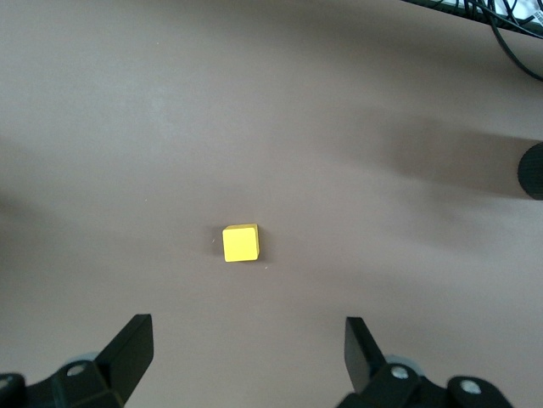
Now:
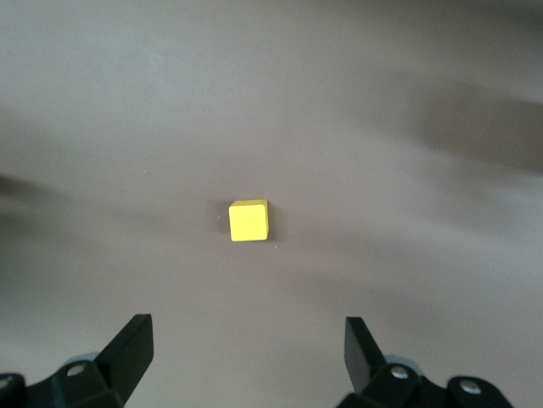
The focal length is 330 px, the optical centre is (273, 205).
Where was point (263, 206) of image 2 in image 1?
[253, 230]
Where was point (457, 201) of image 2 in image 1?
[429, 221]
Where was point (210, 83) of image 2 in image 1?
[206, 122]
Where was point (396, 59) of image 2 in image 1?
[367, 99]
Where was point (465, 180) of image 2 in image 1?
[435, 203]
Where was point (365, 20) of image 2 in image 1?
[338, 67]
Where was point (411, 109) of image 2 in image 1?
[382, 141]
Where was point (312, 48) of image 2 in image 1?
[294, 91]
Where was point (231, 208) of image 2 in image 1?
[224, 232]
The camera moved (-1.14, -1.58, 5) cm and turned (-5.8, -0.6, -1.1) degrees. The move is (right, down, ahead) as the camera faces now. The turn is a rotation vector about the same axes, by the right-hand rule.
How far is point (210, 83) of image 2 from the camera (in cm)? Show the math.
Same point in image 1: (206, 122)
Lens distortion: small
Without the rotation = (206, 122) rotated by (5.8, 0.6, 1.1) degrees = (210, 84)
Disparity in y = 84 − 83 = 1 px, too small to triangulate
Depth ≈ 46.8 cm
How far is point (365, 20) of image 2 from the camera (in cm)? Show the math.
Same point in image 1: (338, 67)
Lens distortion: small
Without the rotation = (338, 67) rotated by (5.8, 0.6, 1.1) degrees = (348, 27)
Disparity in x = 348 − 365 = -17 px
Pixels from centre = 348 − 273 = 75 px
Depth = (focal length × move right − pixels from centre × move ahead) ÷ disparity = (330 × (-1.14) − 75 × 5) ÷ (-17) = (-376.2 − 375) ÷ (-17) = -751.2 ÷ (-17) = 44.2 cm
